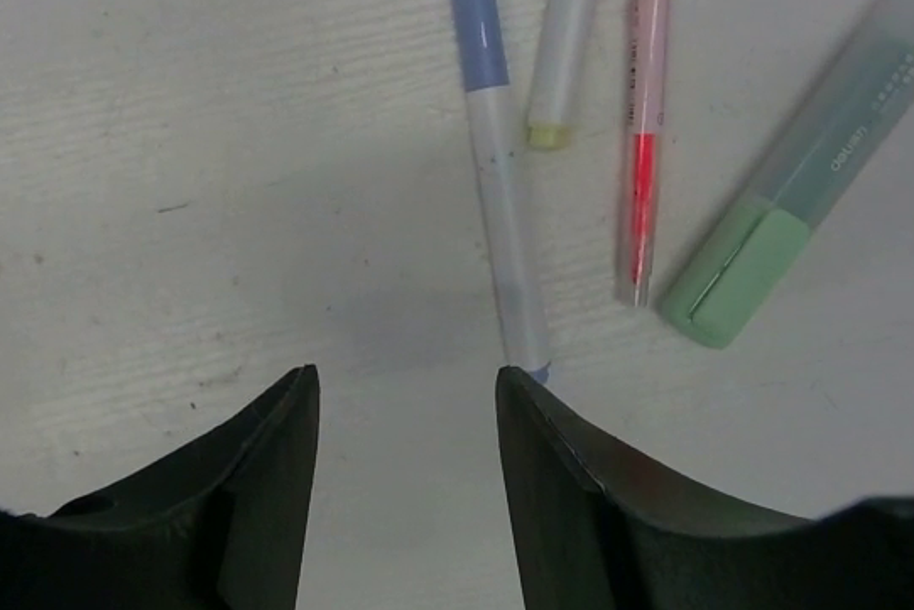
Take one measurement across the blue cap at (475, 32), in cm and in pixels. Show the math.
Real size ≈ 1.2 cm
Edge pixels: (456, 36), (499, 29)
Apparent size = √((499 - 456)² + (36 - 29)²) = 44 px
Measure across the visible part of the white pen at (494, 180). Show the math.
Real size ≈ 1.3 cm
Edge pixels: (479, 183), (521, 177)
Apparent size = √((521 - 479)² + (183 - 177)²) = 42 px
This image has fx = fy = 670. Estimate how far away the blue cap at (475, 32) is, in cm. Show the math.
Distance = focal length · real size / apparent size = 670 · 1.2 / 44 = 18.3 cm
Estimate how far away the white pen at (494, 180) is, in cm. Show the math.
Distance = focal length · real size / apparent size = 670 · 1.3 / 42 = 20.7 cm
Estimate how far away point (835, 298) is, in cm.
20.8
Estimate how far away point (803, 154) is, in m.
0.19
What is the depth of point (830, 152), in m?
0.19
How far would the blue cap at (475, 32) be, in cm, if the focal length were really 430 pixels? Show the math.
Distance = focal length · real size / apparent size = 430 · 1.2 / 44 = 11.7 cm
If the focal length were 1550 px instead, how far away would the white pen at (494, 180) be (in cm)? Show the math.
Distance = focal length · real size / apparent size = 1550 · 1.3 / 42 = 48.0 cm
